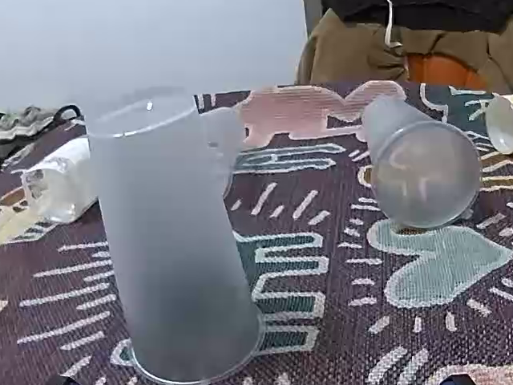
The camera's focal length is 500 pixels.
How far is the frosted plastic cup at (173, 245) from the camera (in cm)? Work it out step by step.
Actual span: about 16.3 cm
Edge pixels: (135, 93), (208, 382)
Span in the image = sqrt((208 - 135)^2 + (382 - 93)^2) = 298 px
Depth = focal length * actual span / span in the image = 500 * 16.3 / 298 = 27.3 cm
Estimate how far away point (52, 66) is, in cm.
196.6
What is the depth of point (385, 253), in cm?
35.6
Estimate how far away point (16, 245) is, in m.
0.444
